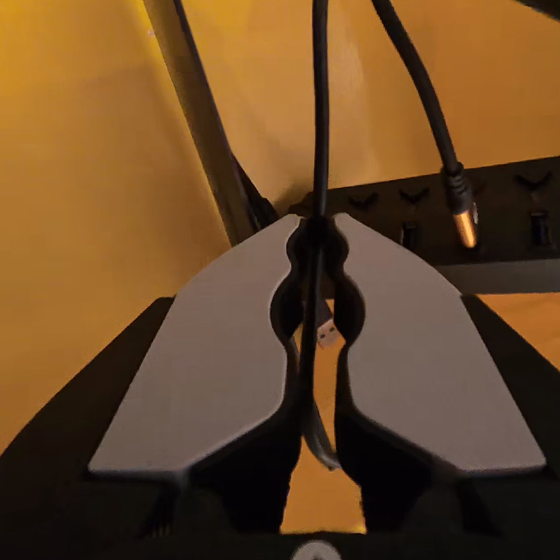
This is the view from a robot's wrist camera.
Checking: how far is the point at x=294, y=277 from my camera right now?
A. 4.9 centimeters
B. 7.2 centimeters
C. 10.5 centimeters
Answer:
C
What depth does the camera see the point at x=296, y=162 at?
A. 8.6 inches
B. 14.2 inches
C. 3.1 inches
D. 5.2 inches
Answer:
A
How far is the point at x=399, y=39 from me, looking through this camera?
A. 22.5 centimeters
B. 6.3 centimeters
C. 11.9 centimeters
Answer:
C
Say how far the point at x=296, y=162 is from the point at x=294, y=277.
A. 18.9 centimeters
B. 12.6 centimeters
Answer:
B
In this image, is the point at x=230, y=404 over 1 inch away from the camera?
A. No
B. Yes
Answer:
B
